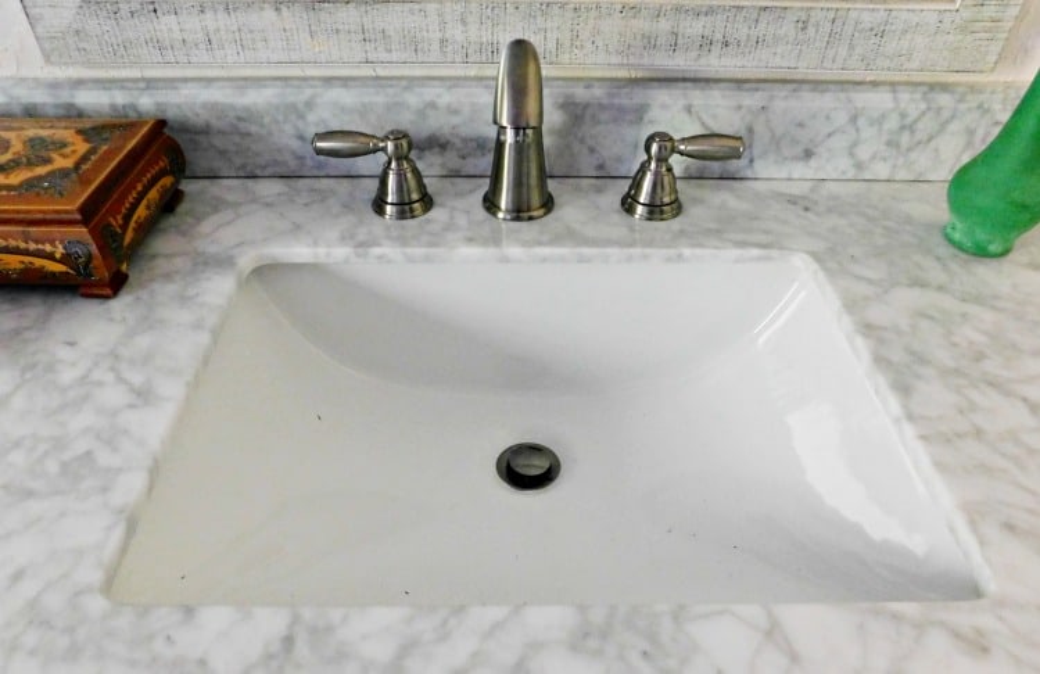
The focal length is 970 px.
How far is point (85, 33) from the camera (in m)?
0.724
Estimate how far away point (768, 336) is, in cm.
73.5
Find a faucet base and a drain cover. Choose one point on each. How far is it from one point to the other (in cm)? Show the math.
Faucet base: at (516, 214), depth ≈ 74.0 cm
Drain cover: at (529, 466), depth ≈ 71.2 cm
Offset across the image ≈ 19.0 cm
Depth offset = 74.0 - 71.2 = 2.8 cm
Total distance = √(offset across the image² + depth offset²) = √(19.0² + 2.8²) = 19.2 cm
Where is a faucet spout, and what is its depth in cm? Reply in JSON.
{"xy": [519, 139], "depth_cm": 70.4}
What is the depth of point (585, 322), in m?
0.754
